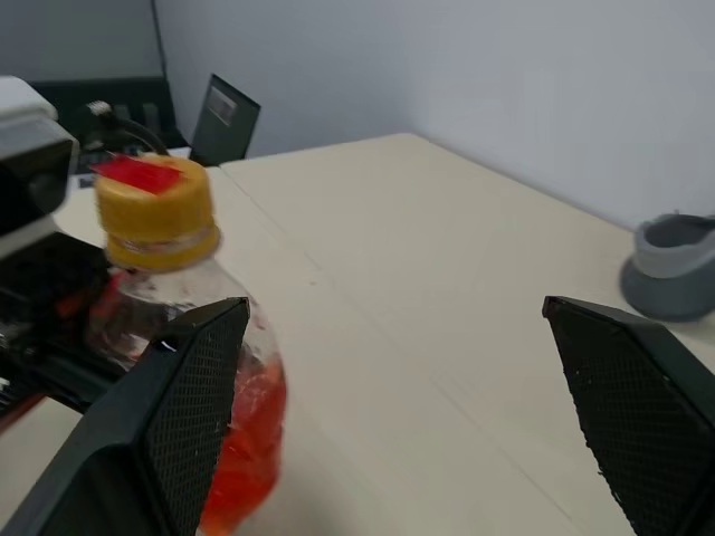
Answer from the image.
To fit around the cap at (154, 213), the fingers should spread 3.1cm.
The camera depth at the cap at (154, 213) is 11.6cm.
